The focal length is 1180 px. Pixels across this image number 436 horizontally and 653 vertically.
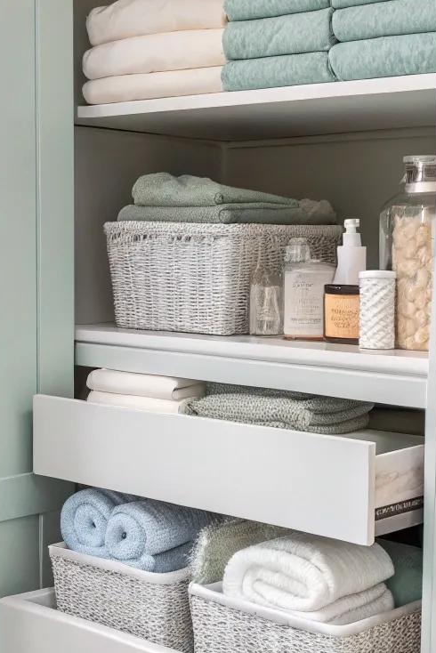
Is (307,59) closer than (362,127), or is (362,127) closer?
(307,59)

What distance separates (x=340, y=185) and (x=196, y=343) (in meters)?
0.50

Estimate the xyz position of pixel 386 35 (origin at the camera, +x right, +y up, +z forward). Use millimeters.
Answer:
(214, 367, 1544)

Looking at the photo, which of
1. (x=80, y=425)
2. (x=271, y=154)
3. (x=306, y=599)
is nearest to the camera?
(x=306, y=599)

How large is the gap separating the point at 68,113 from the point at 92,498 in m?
0.62

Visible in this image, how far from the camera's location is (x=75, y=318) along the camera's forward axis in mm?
2027

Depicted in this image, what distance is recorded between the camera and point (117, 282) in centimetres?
194

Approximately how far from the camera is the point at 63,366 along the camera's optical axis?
1.95 metres

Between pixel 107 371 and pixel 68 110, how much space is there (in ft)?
1.39

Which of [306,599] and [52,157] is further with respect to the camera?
[52,157]

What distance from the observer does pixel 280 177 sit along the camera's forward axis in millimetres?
2191

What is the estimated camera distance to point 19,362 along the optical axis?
1888 mm

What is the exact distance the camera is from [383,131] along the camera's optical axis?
6.56ft

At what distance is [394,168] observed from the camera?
1987mm

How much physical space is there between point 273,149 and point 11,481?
2.59ft

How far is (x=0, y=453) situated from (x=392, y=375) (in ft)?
2.29

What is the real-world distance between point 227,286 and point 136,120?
1.35ft

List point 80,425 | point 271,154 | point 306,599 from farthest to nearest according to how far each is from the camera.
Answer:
point 271,154 > point 80,425 > point 306,599

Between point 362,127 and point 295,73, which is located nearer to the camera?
point 295,73

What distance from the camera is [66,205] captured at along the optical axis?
76.4 inches

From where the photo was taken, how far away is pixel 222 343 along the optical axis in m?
1.71

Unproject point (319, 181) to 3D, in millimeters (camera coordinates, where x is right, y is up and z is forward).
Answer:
(179, 252, 2115)

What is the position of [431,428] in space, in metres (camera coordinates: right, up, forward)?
(0.26, -0.12, 1.41)
